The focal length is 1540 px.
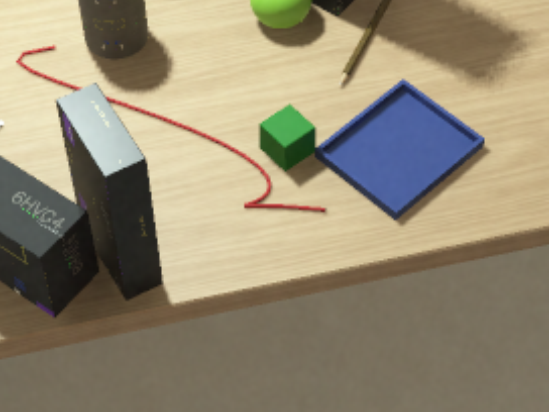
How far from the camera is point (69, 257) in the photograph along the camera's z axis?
128.6 cm

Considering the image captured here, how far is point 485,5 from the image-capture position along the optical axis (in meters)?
1.525

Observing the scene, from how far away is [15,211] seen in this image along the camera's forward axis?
4.173 feet

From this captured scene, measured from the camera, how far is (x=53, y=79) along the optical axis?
1.472m

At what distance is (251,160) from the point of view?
4.632 feet

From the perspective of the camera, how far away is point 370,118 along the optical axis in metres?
1.439

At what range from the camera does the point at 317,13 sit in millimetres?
1522

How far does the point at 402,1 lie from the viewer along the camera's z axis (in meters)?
1.530
